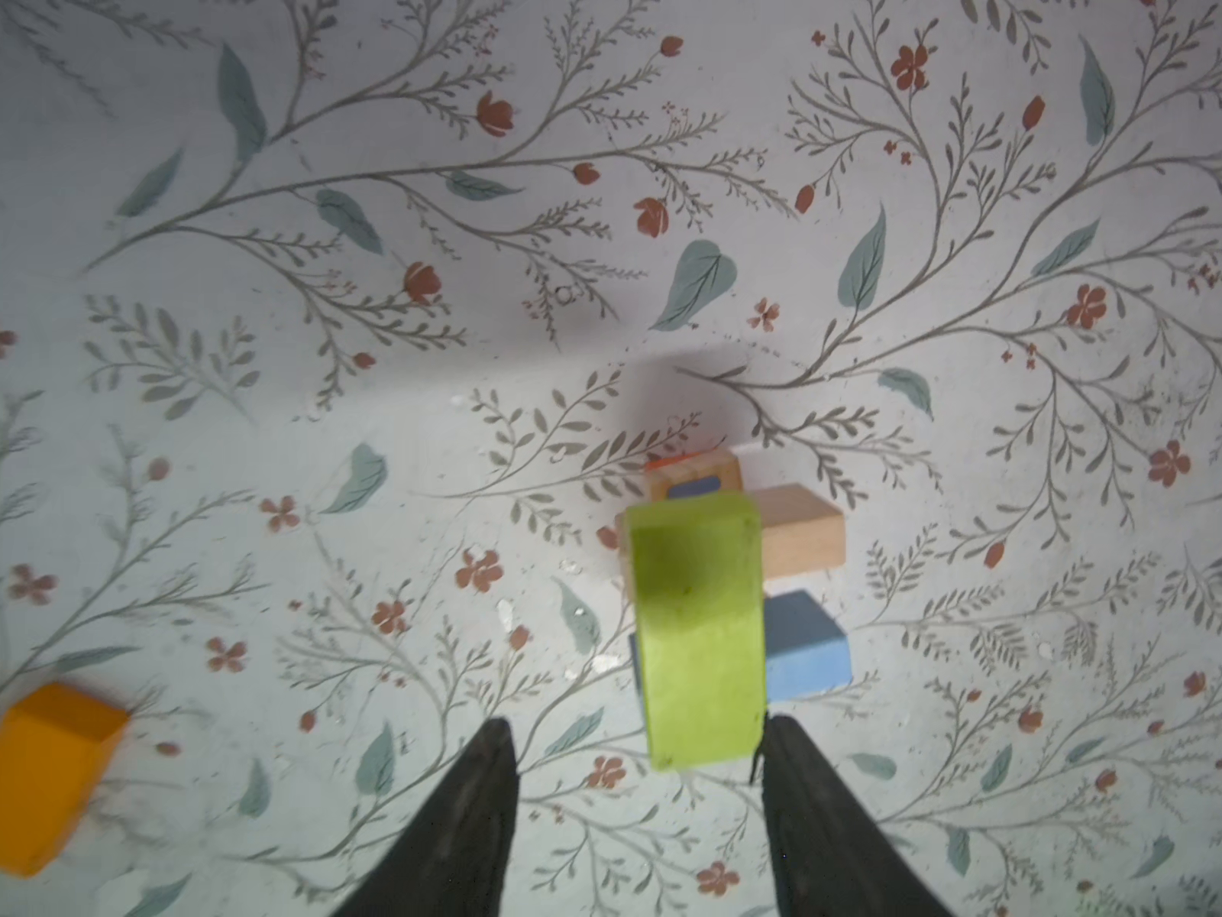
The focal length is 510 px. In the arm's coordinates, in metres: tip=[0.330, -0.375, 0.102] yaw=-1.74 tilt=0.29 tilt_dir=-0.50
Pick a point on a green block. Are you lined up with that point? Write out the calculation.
Green block: at (695, 539)
Spot straight below the gripper: (629, 666)
Error right in the image ≈ 0.015 m
Error up in the image ≈ 0.028 m
Image right, in the arm's axes = (cos(yaw), sin(yaw)) = (cos(-1.74), sin(-1.74)) = (-0.168, -0.986)
Image up, in the arm's axes = (-sin(yaw), cos(yaw)) = (0.986, -0.168)
Move = error right × image right + error up × image up = 0.015 × (-0.168, -0.986) + 0.028 × (0.986, -0.168) = (0.025, -0.019) m
Goal = tip + move = (0.330, -0.375) + (0.025, -0.019) = (0.355, -0.394) m
Distance to move = √(0.025² + (-0.019)²) = 0.031 m
Lined up (within 0.02 m)? 0.031 ≥ 0.02, so no
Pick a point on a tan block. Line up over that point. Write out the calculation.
Tan block: at (715, 463)
Spot straight below the gripper: (629, 666)
Error right in the image ≈ 0.031 m
Error up in the image ≈ 0.035 m
Image right, in the arm's axes = (cos(yaw), sin(yaw)) = (cos(-1.74), sin(-1.74)) = (-0.168, -0.986)
Image up, in the arm's axes = (-sin(yaw), cos(yaw)) = (0.986, -0.168)
Move = error right × image right + error up × image up = 0.031 × (-0.168, -0.986) + 0.035 × (0.986, -0.168) = (0.029, -0.036) m
Goal = tip + move = (0.330, -0.375) + (0.029, -0.036) = (0.359, -0.411) m
Distance to move = √(0.029² + (-0.036)²) = 0.046 m
Lined up before moving (within 0.02 m)? 0.046 ≥ 0.02, so no
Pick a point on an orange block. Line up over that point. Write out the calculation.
Orange block: at (58, 733)
Spot straight below the gripper: (629, 666)
Error right in the image ≈ -0.183 m
Error up in the image ≈ -0.051 m
Image right, in the arm's axes = (cos(yaw), sin(yaw)) = (cos(-1.74), sin(-1.74)) = (-0.168, -0.986)
Image up, in the arm's axes = (-sin(yaw), cos(yaw)) = (0.986, -0.168)
Move = error right × image right + error up × image up = -0.183 × (-0.168, -0.986) + (-0.051) × (0.986, -0.168) = (-0.020, 0.189) m
Goal = tip + move = (0.330, -0.375) + (-0.020, 0.189) = (0.310, -0.186) m
Distance to move = √((-0.020)² + 0.189²) = 0.190 m
Lined up before moving (within 0.02 m)? 0.190 ≥ 0.02, so no
